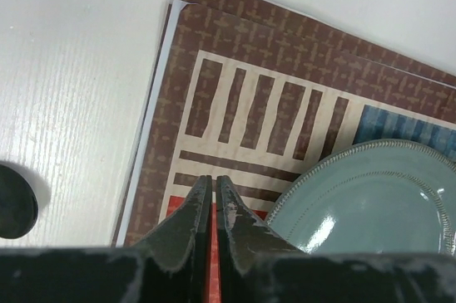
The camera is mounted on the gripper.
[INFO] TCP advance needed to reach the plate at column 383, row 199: 0.069 m
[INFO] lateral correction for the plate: right
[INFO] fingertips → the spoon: 0.160 m
